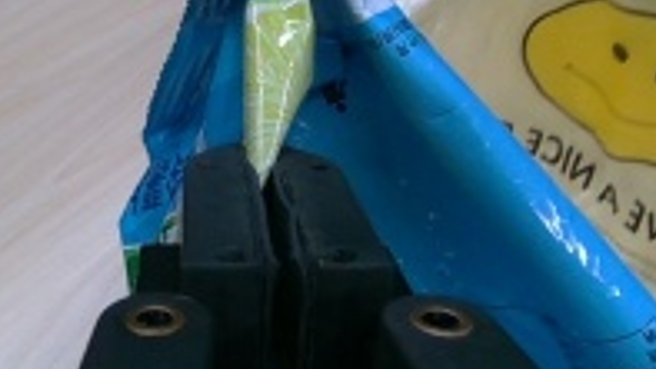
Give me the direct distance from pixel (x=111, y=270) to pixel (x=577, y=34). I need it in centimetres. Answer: It comes to 22.8 centimetres.
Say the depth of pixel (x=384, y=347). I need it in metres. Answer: 0.074 metres, roughly.
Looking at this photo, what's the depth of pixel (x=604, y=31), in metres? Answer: Around 0.295 metres.
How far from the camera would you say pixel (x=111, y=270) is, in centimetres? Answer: Pixel (x=111, y=270) sits about 34.4 centimetres away.
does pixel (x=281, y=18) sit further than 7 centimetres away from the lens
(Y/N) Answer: Y
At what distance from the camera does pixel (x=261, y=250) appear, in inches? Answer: Estimated at 3.2 inches.
